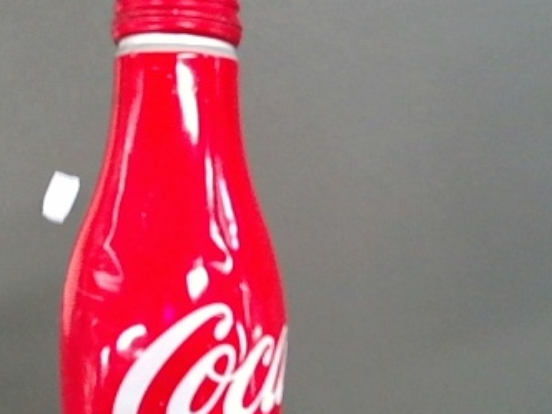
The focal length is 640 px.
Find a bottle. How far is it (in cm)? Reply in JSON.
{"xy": [172, 336], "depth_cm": 12.3}
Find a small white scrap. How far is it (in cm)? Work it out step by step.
Pixel: (60, 195)
Opposite edges: (52, 221), (67, 176)
Span in the image = sqrt((67 - 52)^2 + (221 - 176)^2) = 47 px
Physical span: about 3.3 cm
Depth = focal length * physical span / span in the image = 640 * 3.3 / 47 = 44.9 cm
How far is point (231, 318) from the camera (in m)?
0.126
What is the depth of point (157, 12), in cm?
12.8
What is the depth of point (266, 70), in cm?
42.9
